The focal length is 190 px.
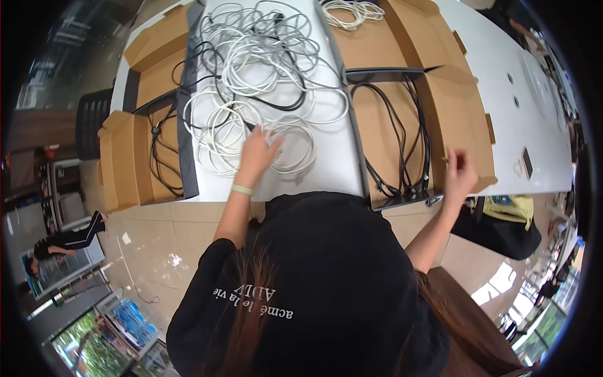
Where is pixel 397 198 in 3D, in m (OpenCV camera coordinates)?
(0.280, 0.013, 0.484)

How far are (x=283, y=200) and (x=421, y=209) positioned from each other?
3.479ft

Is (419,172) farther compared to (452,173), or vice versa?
(419,172)

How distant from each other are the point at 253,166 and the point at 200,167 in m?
0.250

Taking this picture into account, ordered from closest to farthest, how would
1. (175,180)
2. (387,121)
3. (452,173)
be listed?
(452,173), (387,121), (175,180)

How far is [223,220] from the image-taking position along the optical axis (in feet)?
1.216

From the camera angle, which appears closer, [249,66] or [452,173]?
[452,173]

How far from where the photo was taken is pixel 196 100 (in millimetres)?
507

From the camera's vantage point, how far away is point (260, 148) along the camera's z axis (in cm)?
40.5

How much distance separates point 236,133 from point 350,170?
0.326 m

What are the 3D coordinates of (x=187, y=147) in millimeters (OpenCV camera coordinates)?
(-340, -146, 522)

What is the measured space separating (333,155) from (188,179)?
1.448 ft

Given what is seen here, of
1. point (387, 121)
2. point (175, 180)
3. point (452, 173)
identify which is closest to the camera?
point (452, 173)

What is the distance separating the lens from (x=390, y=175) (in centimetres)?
48.8

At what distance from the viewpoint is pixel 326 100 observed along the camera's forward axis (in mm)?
472

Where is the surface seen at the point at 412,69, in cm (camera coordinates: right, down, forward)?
(31.1, -33.3, 36.4)

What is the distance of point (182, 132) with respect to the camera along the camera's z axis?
1.641 ft

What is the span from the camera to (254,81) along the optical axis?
48.2 centimetres

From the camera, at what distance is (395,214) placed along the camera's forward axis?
1.115 meters

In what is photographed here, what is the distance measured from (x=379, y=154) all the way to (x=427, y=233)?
0.254m

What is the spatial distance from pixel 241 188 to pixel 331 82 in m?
0.367

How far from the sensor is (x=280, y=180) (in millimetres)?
511
